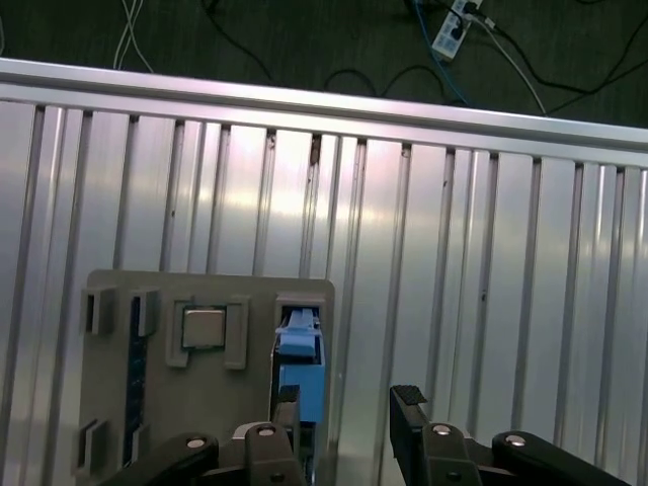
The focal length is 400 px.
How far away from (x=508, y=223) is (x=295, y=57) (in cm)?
103.4

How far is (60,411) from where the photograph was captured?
13.25 inches

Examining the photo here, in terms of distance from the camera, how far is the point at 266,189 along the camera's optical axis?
35.5 cm

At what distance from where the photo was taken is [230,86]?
349 mm

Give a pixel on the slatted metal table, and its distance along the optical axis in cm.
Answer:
[485, 254], 36.0 cm

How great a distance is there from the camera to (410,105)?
35.5 centimetres

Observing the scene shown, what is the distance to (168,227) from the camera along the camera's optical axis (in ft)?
1.152

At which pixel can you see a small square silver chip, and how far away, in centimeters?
(204,326), 32.6 centimeters

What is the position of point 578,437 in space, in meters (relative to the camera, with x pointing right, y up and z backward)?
(0.230, -0.170, -0.355)

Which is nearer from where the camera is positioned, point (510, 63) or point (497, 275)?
point (497, 275)

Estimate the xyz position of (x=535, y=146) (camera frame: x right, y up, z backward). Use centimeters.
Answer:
(19.2, 9.1, -35.9)

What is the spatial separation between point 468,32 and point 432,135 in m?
1.088

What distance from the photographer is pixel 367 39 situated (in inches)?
47.46

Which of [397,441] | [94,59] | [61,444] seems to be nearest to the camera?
[397,441]

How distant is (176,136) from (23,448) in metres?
0.294

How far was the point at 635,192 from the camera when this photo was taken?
364 millimetres

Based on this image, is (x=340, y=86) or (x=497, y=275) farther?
(x=340, y=86)

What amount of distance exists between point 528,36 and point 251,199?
4.214 ft

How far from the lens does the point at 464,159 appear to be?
35.8cm
